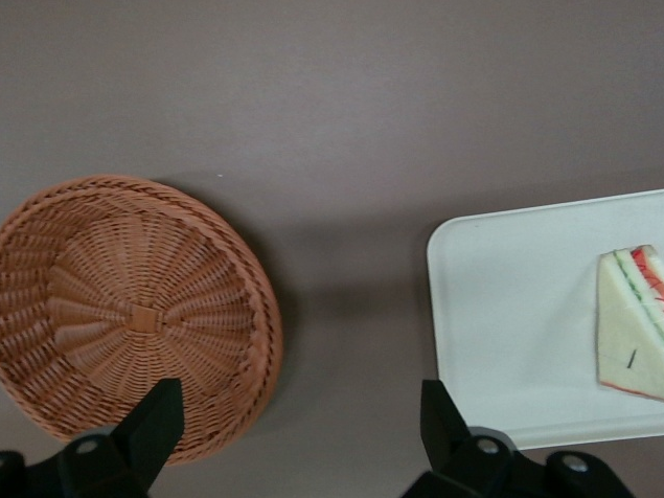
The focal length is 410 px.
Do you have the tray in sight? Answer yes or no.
yes
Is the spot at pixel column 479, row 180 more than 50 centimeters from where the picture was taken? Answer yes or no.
no
